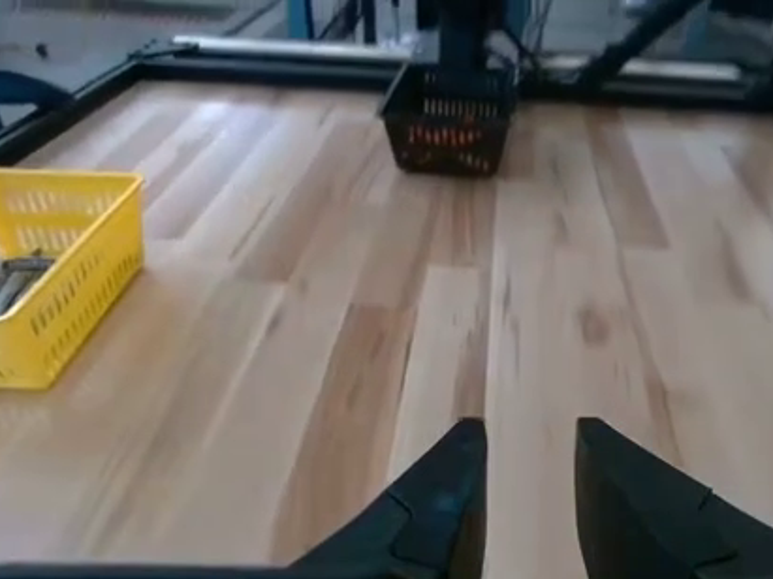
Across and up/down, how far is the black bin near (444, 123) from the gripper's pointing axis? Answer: left 4.0cm, up 5.5cm
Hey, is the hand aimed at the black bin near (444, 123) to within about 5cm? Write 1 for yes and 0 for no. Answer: 0
